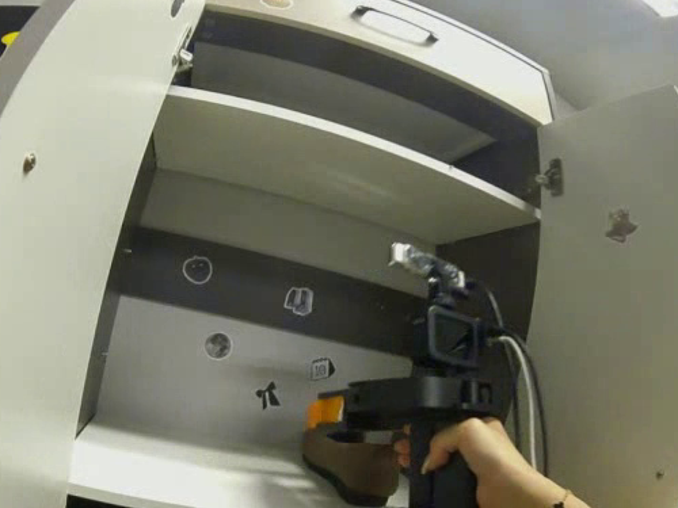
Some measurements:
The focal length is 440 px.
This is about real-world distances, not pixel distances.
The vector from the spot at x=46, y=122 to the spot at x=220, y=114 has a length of 32.0 cm.
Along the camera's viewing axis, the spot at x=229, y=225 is 65.0 cm out.
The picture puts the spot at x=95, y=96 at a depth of 20.3 cm.
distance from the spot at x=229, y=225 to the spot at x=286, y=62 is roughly 29.9 cm
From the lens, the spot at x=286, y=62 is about 57.8 cm away.
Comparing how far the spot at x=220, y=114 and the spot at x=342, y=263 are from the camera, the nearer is the spot at x=220, y=114.
